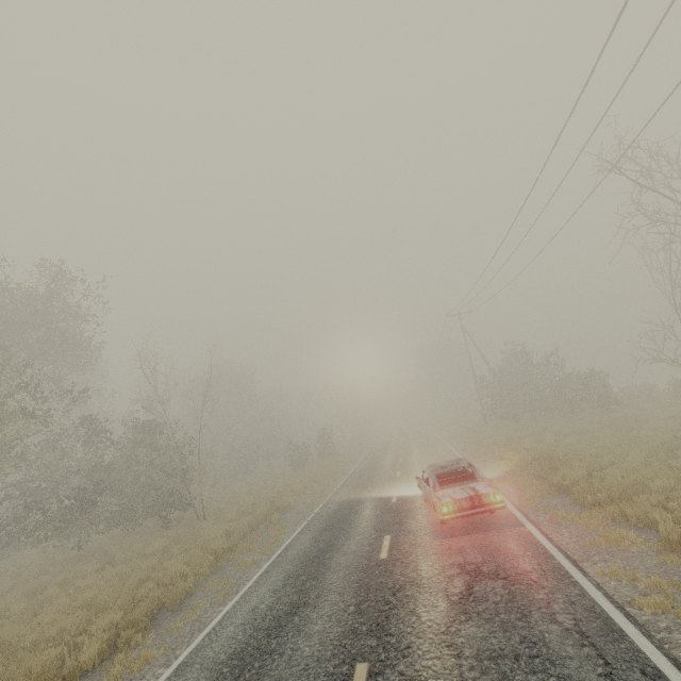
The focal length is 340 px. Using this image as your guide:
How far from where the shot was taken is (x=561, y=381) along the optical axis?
27.9 m

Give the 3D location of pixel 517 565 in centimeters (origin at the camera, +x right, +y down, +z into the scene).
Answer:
(348, 441, 668)

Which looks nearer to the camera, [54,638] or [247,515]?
[54,638]

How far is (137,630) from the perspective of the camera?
25.7 feet

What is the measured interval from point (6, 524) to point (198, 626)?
1204 cm

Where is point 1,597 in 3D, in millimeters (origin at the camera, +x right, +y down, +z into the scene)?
(-12721, 9646, 12781)

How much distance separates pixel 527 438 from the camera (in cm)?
1964

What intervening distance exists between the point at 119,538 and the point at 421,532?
18267 mm

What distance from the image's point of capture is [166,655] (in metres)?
6.73

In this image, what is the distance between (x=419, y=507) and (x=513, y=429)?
17.9 metres

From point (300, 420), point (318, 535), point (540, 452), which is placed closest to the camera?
point (318, 535)

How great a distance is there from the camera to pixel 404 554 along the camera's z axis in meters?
8.16

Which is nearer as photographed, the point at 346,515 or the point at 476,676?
the point at 476,676

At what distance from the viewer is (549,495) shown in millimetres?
10703

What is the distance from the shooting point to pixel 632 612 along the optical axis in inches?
197

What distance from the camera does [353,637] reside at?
549 cm

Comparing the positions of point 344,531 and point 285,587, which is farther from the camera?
point 344,531

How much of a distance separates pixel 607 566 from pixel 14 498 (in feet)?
82.8

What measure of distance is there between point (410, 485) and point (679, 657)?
37.4 ft

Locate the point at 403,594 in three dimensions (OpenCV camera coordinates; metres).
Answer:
(1.20, 4.81, 6.45)

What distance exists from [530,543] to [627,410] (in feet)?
66.2

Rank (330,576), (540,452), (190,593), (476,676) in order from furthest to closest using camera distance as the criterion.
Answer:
(540,452) → (190,593) → (330,576) → (476,676)

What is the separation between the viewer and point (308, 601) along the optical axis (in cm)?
703
